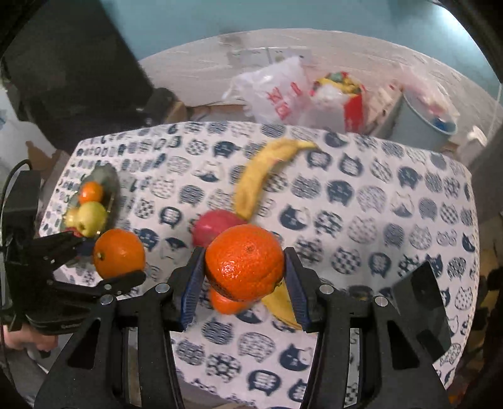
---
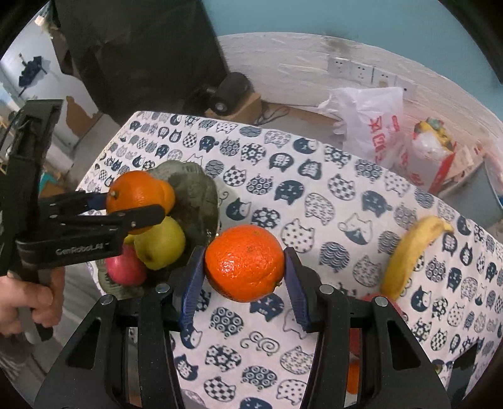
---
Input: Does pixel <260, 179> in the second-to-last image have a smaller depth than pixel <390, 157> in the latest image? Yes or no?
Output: yes
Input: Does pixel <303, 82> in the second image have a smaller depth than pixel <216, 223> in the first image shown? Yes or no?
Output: no
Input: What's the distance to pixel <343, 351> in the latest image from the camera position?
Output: 4.2 cm
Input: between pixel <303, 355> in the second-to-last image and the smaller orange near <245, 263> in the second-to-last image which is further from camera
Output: pixel <303, 355> in the second-to-last image
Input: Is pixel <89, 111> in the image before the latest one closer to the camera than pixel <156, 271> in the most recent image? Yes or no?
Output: no
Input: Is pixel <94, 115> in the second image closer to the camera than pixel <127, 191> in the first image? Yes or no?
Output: no
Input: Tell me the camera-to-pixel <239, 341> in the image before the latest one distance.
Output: 19.4 cm
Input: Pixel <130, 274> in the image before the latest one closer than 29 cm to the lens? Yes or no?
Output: yes
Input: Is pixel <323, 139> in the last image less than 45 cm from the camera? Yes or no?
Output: no
